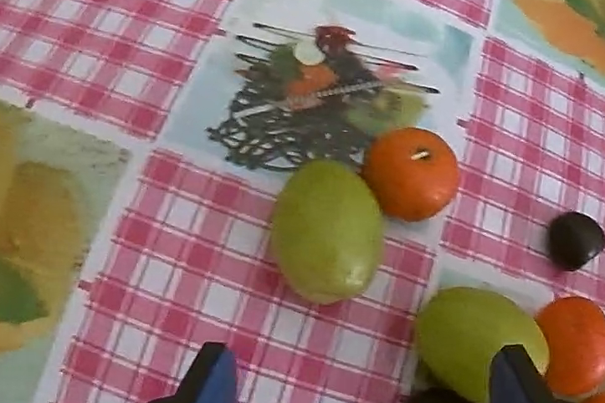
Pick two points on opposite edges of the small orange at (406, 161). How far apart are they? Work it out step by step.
Actual size ≈ 3.6 cm
Opposite edges: (389, 131), (436, 213)
Size in the image = √((436 - 389)² + (213 - 131)²) = 95 px
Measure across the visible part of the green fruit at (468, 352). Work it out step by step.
Actual size ≈ 3.8 cm
Opposite edges: (440, 381), (517, 305)
Size in the image = √((517 - 440)² + (381 - 305)²) = 108 px
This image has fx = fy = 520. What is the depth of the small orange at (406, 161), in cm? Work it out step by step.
Depth = focal length · actual size / size in the image = 520 · 3.6 / 95 = 19.7 cm
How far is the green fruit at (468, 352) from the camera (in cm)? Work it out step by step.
Depth = focal length · actual size / size in the image = 520 · 3.8 / 108 = 18.3 cm
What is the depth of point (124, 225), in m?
0.182
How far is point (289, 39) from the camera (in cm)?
22.6
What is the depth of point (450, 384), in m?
0.175
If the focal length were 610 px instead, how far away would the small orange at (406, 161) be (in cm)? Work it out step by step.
Depth = focal length · actual size / size in the image = 610 · 3.6 / 95 = 23.1 cm
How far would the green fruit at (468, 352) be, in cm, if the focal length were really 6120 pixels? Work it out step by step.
Depth = focal length · actual size / size in the image = 6120 · 3.8 / 108 = 215.3 cm
